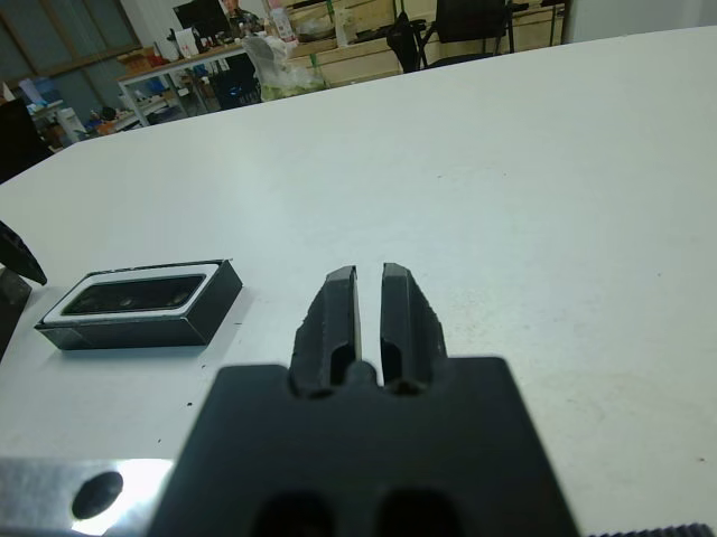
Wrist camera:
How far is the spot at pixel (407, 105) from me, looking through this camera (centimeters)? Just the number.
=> 42.3
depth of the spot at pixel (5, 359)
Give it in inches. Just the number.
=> 8.1
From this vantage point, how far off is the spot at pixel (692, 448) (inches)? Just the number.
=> 4.1
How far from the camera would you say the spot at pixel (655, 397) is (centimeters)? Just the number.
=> 11.8
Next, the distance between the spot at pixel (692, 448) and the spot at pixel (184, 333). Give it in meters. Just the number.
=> 0.218
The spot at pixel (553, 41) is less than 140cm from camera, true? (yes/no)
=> no
